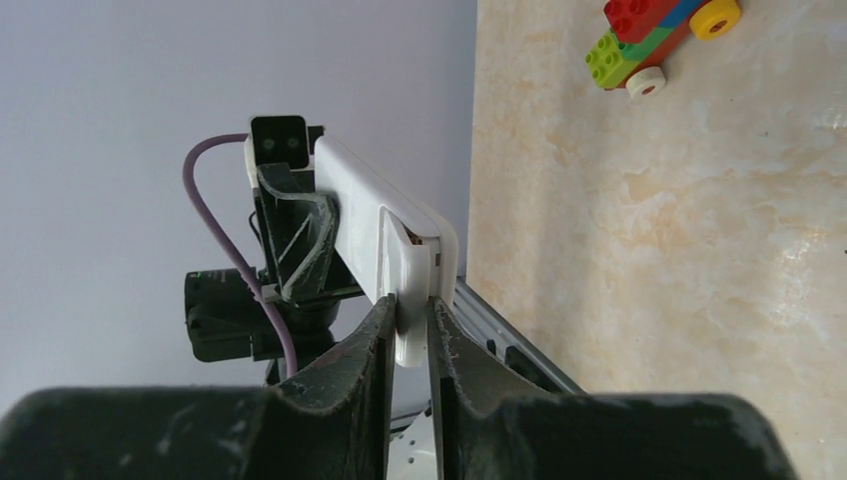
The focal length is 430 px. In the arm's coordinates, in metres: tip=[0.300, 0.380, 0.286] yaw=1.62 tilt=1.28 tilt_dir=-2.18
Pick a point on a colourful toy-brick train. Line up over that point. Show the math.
Colourful toy-brick train: pixel (651, 24)
Going straight down, the gripper lands at: (412, 302)
Gap right in the image: about -0.111 m, after correcting for the viewing angle (in raw pixels, the point is right of the landing spot)
Gap up in the image: about 0.132 m
Image right, in the arm's axes = (cos(yaw), sin(yaw)) = (cos(1.62), sin(1.62)) = (-0.049, 0.999)
Image up, in the arm's axes = (-sin(yaw), cos(yaw)) = (-0.999, -0.049)
Move = gap right * image right + gap up * image up = -0.111 * (-0.049, 0.999) + 0.132 * (-0.999, -0.049) = (-0.126, -0.117) m
Target = tip + move = (0.300, 0.380) + (-0.126, -0.117) = (0.174, 0.263) m
Distance to move = sqrt((-0.126)^2 + (-0.117)^2) = 0.172 m
Lined up to begin with (within 0.02 m)? 0.172 >= 0.02, so no
